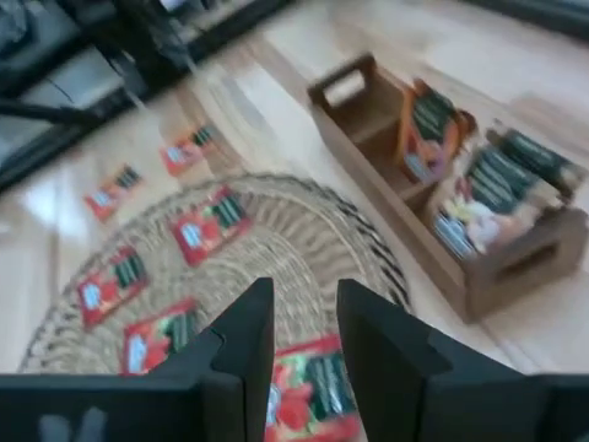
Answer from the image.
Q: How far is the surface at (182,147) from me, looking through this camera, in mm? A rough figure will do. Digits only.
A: 516
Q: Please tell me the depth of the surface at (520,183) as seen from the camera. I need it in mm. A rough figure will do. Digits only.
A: 227
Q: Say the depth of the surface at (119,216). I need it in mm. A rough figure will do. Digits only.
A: 474
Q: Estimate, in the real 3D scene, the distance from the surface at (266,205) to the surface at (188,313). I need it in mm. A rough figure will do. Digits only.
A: 125
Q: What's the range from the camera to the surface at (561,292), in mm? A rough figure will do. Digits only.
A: 256
